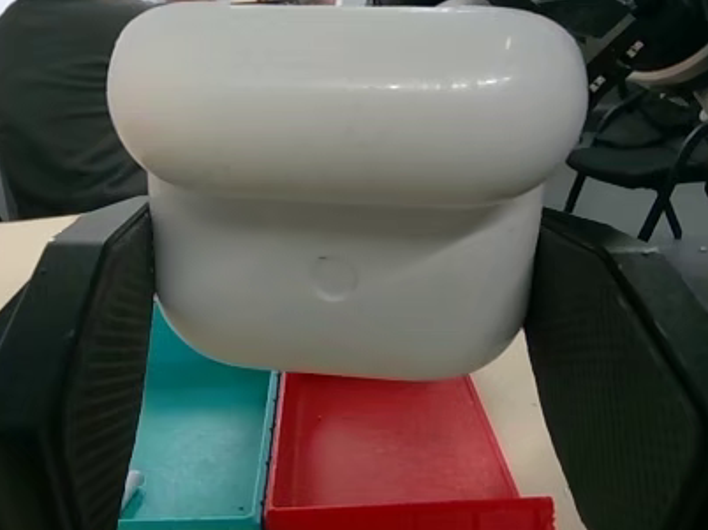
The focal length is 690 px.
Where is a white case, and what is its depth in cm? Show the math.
Location: (344, 199)
Edge pixels: (150, 189), (541, 195)
Apparent span = sqrt((541 - 150)**2 + (195 - 189)**2) = 391 px
Physical span ~ 5.0 cm
Distance = focal length * physical span / apparent span = 690 * 5.0 / 391 = 8.8 cm
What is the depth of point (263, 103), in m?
0.077
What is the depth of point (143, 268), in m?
0.090
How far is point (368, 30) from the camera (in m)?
0.080
